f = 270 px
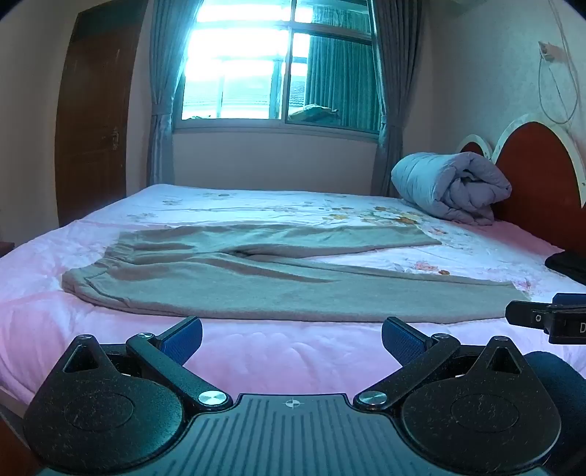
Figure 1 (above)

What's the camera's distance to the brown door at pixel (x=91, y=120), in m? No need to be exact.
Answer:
1.6 metres
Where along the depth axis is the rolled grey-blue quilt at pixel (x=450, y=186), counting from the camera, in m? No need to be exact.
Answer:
1.1 metres
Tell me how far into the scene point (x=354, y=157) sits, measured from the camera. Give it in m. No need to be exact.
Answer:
2.0 metres
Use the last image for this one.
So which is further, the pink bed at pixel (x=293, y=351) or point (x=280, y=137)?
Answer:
Point (x=280, y=137)
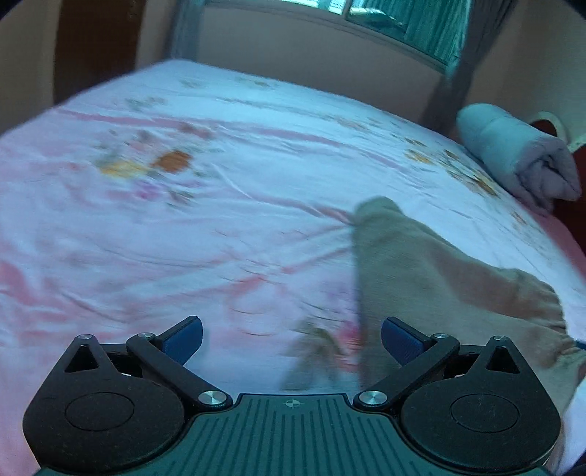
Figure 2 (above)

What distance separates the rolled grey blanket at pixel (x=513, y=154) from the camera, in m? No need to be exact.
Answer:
0.7 metres
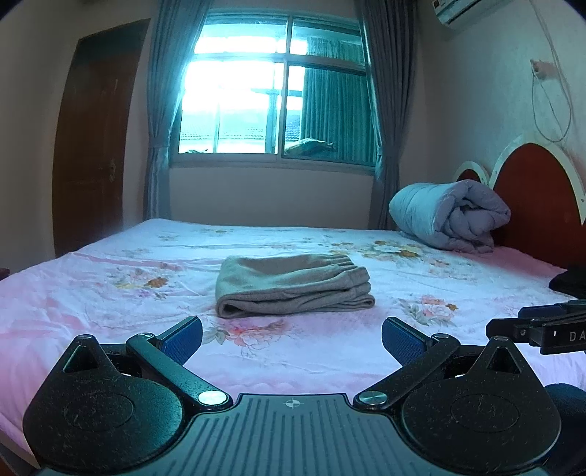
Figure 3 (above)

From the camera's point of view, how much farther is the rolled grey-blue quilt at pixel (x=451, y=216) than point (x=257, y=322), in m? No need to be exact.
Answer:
0.6 metres
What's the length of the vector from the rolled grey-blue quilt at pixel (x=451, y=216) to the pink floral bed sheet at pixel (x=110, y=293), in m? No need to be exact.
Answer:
1.3 metres
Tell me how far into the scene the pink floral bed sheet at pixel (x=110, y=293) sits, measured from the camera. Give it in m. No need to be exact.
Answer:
0.5 metres
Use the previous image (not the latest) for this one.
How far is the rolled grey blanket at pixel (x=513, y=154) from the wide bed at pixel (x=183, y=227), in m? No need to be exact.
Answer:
1.1 metres
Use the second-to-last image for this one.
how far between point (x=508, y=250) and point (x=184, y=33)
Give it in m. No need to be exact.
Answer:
1.7 metres
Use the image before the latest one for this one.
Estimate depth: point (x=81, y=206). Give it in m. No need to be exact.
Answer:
0.2 metres
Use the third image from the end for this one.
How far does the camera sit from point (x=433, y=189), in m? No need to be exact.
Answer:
1.1 metres
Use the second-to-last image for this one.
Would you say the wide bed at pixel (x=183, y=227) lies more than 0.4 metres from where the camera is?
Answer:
Nope
